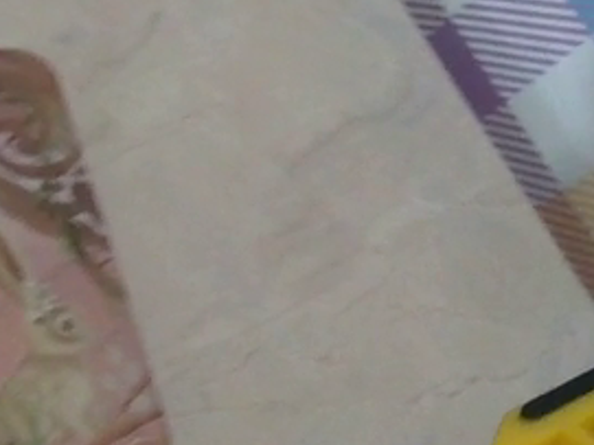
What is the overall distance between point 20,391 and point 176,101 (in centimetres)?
26.1

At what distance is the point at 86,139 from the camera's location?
45.1 cm

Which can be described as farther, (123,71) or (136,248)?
(123,71)

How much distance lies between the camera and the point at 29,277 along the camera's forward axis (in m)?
0.30

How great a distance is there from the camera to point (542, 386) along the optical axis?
22.40 inches

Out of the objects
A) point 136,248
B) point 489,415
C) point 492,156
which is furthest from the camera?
point 492,156

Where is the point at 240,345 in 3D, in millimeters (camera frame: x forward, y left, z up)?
(444, 30, -64)

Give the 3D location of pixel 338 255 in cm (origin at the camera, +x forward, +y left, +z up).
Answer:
(51.9, -2.4, -2.0)

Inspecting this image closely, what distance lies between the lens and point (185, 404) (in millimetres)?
409

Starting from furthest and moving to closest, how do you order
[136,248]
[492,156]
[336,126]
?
1. [492,156]
2. [336,126]
3. [136,248]

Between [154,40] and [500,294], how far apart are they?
0.28 meters

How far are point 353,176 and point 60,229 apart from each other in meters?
0.28

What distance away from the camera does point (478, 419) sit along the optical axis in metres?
0.52

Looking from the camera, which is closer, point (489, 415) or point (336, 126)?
point (489, 415)

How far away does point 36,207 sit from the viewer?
12.29 inches

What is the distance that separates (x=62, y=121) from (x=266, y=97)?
227mm

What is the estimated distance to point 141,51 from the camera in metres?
0.51

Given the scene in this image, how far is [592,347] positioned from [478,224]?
0.392ft

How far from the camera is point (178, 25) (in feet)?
1.76

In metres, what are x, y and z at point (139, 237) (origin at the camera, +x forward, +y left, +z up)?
(0.440, 0.082, -0.008)

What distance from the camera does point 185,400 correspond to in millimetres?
410

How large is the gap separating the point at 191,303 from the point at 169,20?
0.19 metres

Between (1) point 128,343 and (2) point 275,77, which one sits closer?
(1) point 128,343
